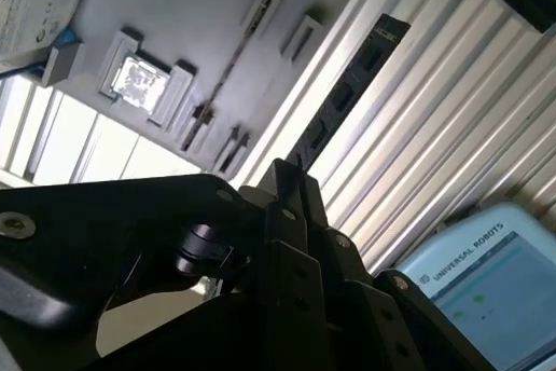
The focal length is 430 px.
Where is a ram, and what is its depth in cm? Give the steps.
Pixel: (356, 79)
Edge pixels: (295, 162), (396, 20)
Span in the image = √((396 − 295)² + (162 − 20)²) = 174 px
Physical span ≈ 5.8 cm
Distance from the camera = focal length × physical span ÷ span in the image = 430 × 5.8 ÷ 174 = 14.3 cm
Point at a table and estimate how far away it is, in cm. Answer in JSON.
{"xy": [449, 106], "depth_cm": 35.8}
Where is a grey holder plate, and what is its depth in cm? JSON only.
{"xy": [199, 9], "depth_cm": 31.8}
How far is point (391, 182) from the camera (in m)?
0.394
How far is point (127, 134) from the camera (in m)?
0.374
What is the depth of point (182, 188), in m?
0.106
